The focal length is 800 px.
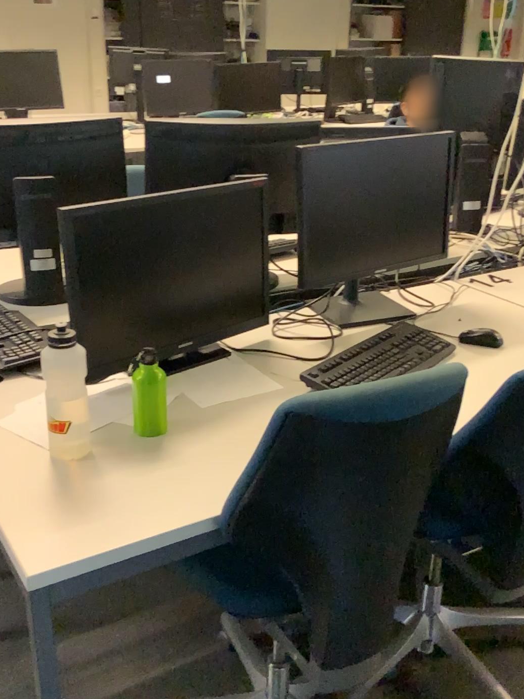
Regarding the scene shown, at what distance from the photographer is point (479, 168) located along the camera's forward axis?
9.63 ft

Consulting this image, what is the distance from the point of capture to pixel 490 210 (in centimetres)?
249

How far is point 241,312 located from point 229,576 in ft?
2.41

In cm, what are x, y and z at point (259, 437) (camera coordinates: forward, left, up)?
(120, 0, -13)

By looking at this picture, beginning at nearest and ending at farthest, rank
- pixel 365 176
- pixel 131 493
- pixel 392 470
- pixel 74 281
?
pixel 392 470, pixel 131 493, pixel 74 281, pixel 365 176

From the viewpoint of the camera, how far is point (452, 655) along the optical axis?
1930 millimetres

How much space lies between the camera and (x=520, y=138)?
2.40 metres

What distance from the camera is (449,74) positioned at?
9.92 feet

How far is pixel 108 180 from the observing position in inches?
91.3

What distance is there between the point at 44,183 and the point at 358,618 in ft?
4.82

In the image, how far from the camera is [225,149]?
2353 mm

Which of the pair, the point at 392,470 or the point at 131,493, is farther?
the point at 131,493

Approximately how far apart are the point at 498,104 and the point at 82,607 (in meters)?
2.15

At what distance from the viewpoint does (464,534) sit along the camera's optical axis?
5.60 feet

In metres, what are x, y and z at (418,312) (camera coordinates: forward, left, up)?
(2.27, -0.44, 0.11)

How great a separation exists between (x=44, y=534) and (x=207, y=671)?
885mm

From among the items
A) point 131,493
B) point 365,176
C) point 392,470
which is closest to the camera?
point 392,470

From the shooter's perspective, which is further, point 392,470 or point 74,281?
point 74,281

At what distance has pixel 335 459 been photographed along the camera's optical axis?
119 cm

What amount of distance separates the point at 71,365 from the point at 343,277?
3.05 ft

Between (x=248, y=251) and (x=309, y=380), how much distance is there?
1.65 ft

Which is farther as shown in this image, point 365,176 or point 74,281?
point 365,176

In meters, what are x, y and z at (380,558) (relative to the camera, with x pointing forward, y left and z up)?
(1.39, -0.21, -0.36)
